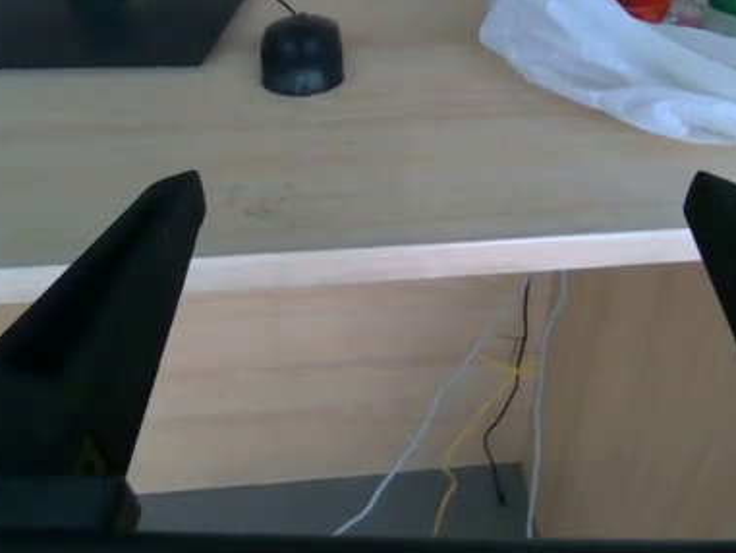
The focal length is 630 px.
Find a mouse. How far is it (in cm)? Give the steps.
Position in the image: (302, 47)
Edges: (261, 55), (342, 55)
Size in pixels = 342 − 261 = 81 px
Actual size ≈ 4.8 cm
Depth = focal length × actual size ÷ size in pixels = 630 × 4.8 ÷ 81 = 37.3 cm
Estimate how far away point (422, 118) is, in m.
0.342
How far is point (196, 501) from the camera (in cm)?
108.9
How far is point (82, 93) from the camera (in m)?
0.370
